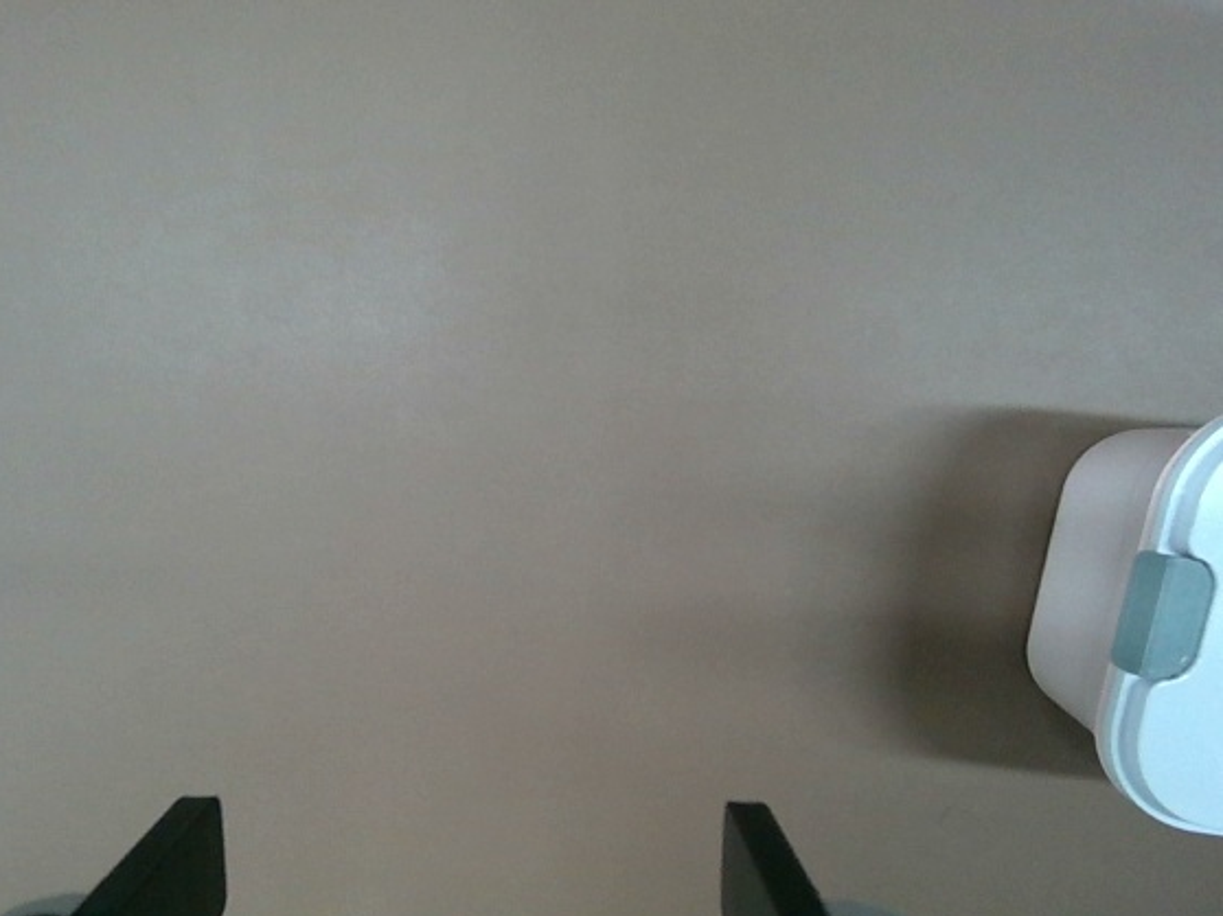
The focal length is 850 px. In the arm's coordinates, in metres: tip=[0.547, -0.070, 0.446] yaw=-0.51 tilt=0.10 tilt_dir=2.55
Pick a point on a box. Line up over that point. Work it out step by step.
Box: pixel (1149, 636)
Going straight down, the gripper lands at: (574, 572)
Offset right in the picture ≈ 0.302 m
Offset up in the picture ≈ -0.017 m
Picture right, in the arm's axes = (cos(yaw), sin(yaw)) = (cos(-0.51), sin(-0.51)) = (0.873, -0.488)
Picture up, in the arm's axes = (-sin(yaw), cos(yaw)) = (0.488, 0.873)
Move = offset right * picture right + offset up * picture up = 0.302 * (0.873, -0.488) + (-0.017) * (0.488, 0.873) = (0.255, -0.162) m
Goal = tip + move = (0.547, -0.070) + (0.255, -0.162) = (0.802, -0.232) m
Distance to move = sqrt(0.255^2 + (-0.162)^2) = 0.302 m
Lined up before the move (within 0.02 m)? 0.302 >= 0.02, so no
